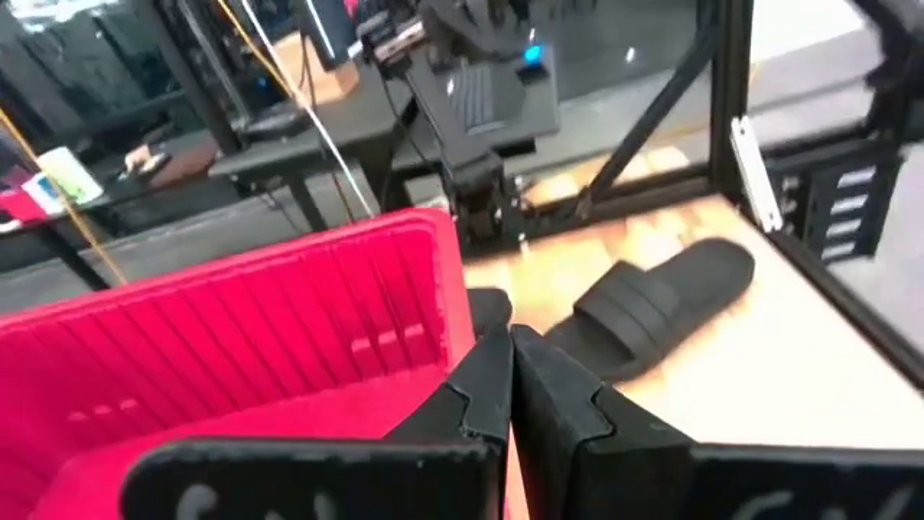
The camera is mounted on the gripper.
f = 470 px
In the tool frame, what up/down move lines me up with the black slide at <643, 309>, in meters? 0.155 m down.
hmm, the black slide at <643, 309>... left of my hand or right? Right.
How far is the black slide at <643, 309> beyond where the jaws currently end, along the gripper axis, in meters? Approximately 0.345 m.
